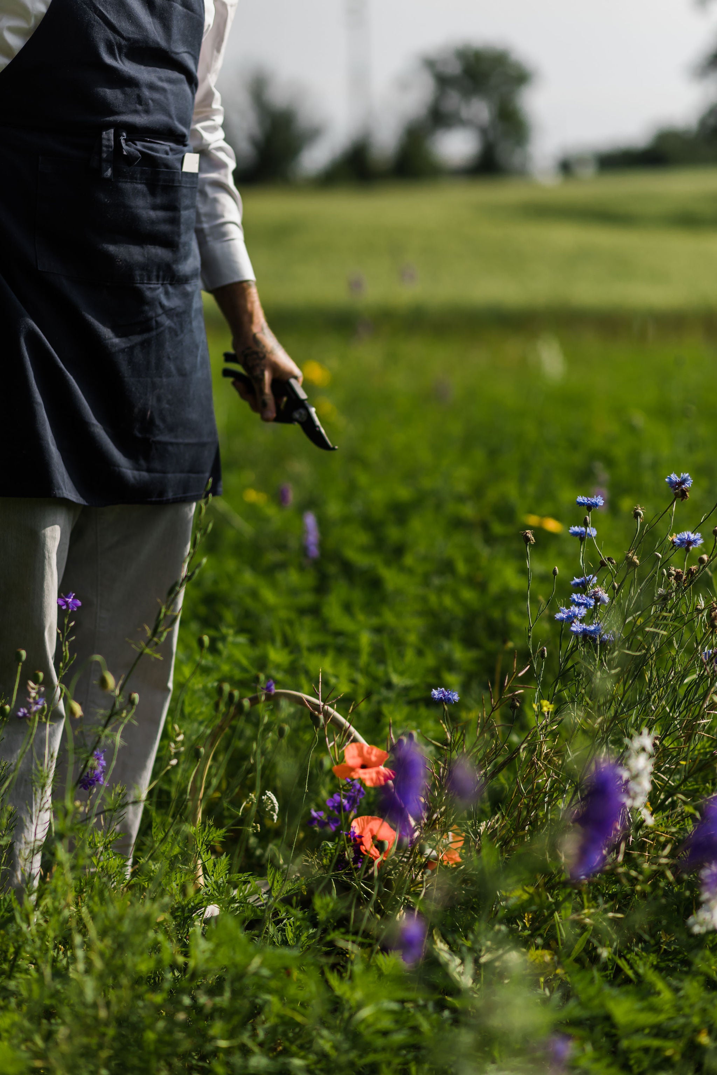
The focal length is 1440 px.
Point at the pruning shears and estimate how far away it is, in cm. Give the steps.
Location: (286, 403)
Opposite edges: (224, 353), (335, 447)
Apparent size = √((335 − 224)² + (447 − 353)²) = 145 px
Real size ≈ 19.0 cm
Distance from the camera = focal length × real size ÷ apparent size = 1440 × 19.0 ÷ 145 = 188.7 cm
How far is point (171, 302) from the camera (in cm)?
171.9
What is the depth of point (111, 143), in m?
1.601
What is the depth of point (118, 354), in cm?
165.8
